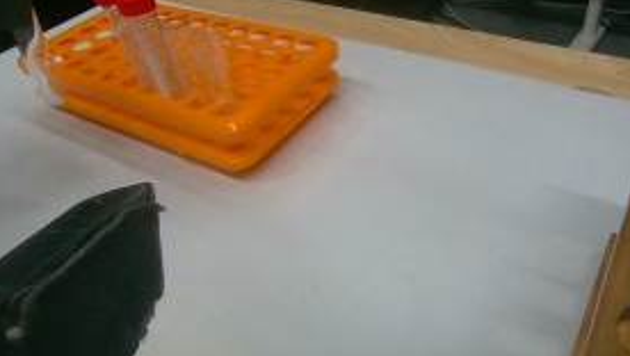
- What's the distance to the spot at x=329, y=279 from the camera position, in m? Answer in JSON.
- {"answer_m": 0.265}
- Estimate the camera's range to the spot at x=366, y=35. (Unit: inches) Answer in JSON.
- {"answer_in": 20.1}
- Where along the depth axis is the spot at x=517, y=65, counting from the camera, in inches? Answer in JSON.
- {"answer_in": 17.0}
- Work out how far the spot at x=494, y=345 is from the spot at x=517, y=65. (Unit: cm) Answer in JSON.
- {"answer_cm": 29.2}
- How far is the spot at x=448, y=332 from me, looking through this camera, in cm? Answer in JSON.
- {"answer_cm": 23.2}
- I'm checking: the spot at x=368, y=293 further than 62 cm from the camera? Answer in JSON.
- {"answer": false}
